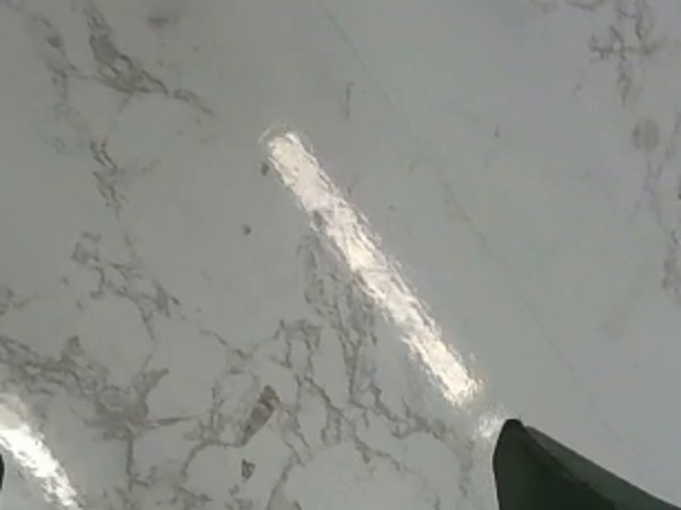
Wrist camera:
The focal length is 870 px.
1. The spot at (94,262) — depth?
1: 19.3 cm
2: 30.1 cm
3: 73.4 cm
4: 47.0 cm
2
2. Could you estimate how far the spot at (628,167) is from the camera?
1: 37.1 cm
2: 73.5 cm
1
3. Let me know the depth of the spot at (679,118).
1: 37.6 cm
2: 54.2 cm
1
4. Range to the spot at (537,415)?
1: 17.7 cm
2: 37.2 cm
2
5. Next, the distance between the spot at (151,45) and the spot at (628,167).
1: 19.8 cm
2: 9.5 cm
1
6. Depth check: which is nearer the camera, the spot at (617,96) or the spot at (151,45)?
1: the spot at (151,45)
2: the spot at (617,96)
1
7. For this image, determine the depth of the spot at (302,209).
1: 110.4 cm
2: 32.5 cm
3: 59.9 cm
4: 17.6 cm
2
